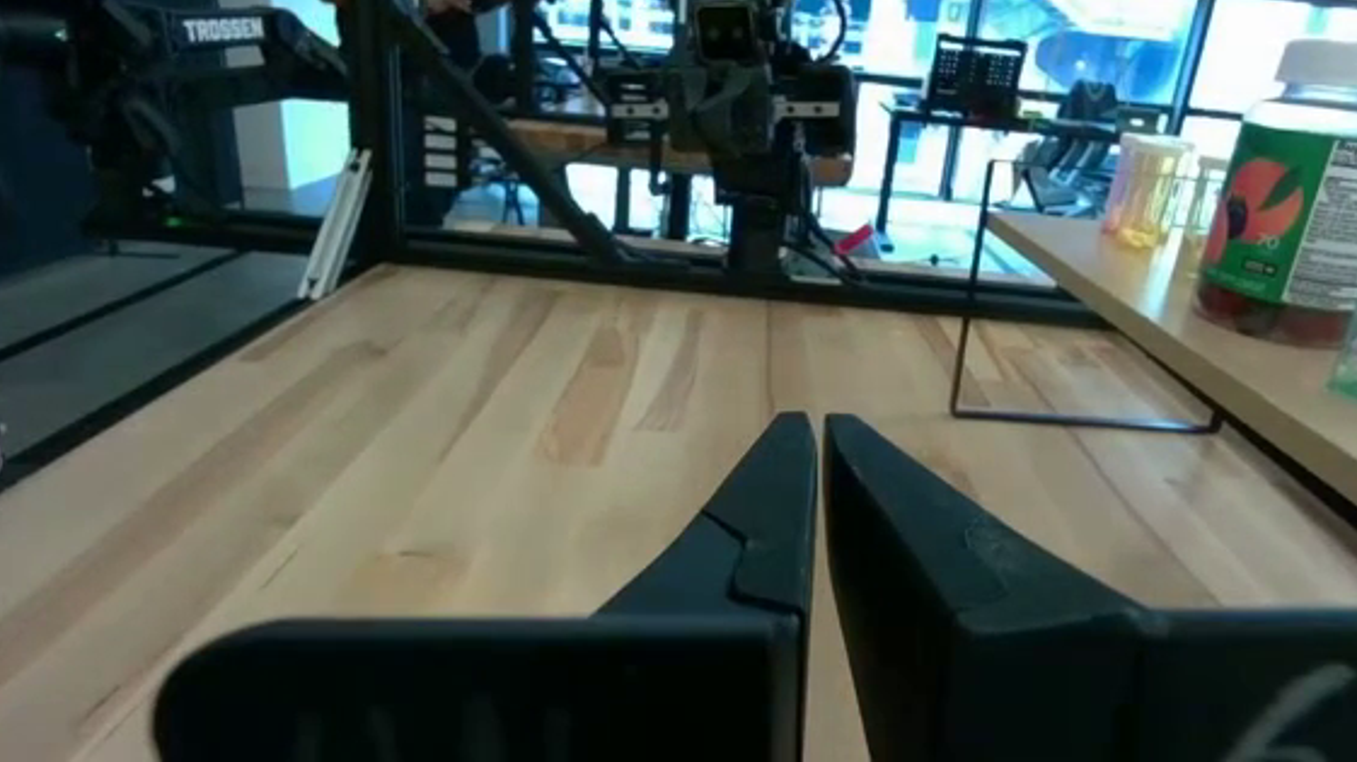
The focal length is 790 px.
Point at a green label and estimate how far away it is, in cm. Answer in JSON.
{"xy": [1312, 185], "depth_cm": 28.9}
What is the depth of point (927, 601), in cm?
6.4
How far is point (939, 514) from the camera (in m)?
0.074
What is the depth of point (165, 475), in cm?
39.7
